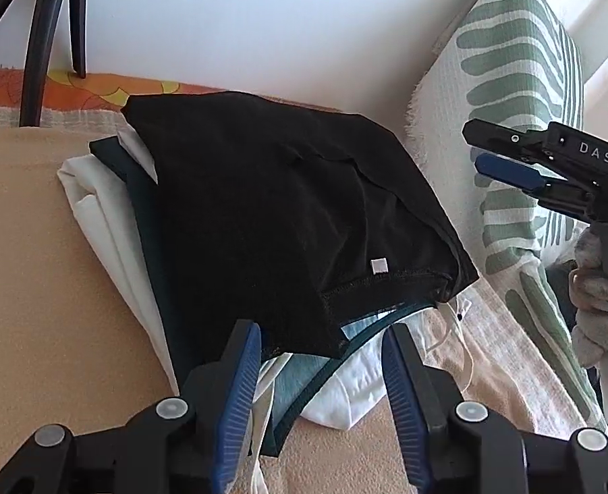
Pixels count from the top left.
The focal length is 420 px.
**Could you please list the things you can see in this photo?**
I can see a pile of black, teal and white garments, a beige cover, a green and white patterned cushion, dark legs of some furniture, and robot grippers.

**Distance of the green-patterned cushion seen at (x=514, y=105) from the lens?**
From the viewpoint of this photo, the green-patterned cushion seen at (x=514, y=105) is 20.9 inches away.

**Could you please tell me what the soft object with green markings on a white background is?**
It appears to be a cushion with a green and white pattern.

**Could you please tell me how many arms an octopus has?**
An octopus has eight arms.

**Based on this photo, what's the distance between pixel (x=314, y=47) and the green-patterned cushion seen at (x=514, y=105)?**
In the real scene, pixel (x=314, y=47) and the green-patterned cushion seen at (x=514, y=105) are separated by 12.0 inches, point to point.

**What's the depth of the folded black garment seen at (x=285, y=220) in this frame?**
The distance between the lens and the folded black garment seen at (x=285, y=220) is 8.3 inches.

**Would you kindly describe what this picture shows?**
A robot gripper reaches toward a stack of folded clothes on a beige fabric surface, with a second gripper at the right and a patterned cushion behind it.

